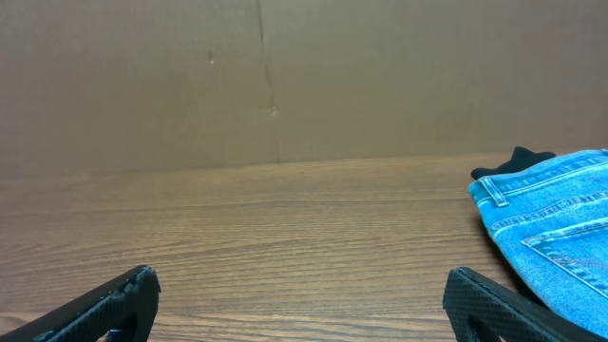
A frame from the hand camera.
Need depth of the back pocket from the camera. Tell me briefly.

Maybe 0.299 m.

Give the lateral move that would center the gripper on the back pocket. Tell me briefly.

0.265 m right or so.

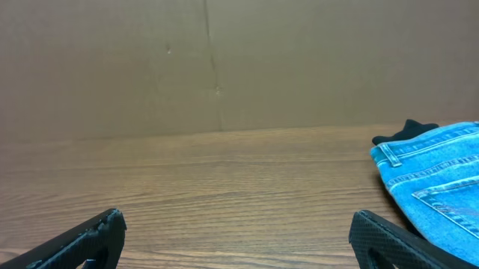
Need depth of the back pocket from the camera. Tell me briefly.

Maybe 0.300 m.

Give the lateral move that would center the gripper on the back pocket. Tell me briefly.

0.266 m right or so.

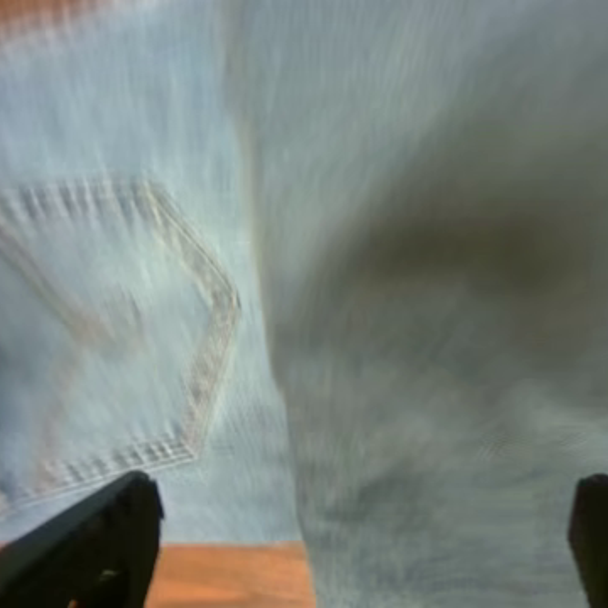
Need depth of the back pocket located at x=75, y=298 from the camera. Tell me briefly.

Maybe 0.240 m.

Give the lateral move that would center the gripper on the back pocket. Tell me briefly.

0.128 m left or so.

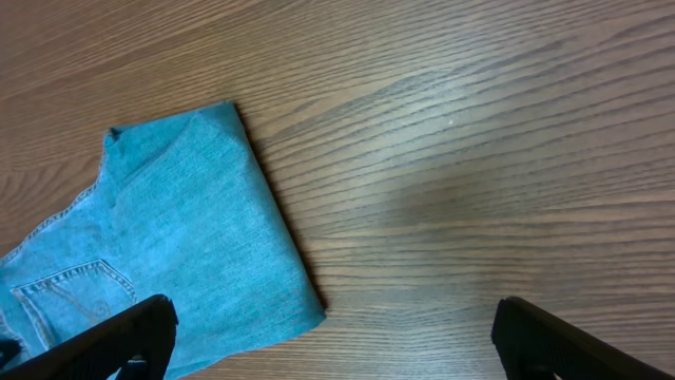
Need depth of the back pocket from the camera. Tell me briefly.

Maybe 0.389 m.

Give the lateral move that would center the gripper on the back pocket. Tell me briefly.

0.300 m left or so.

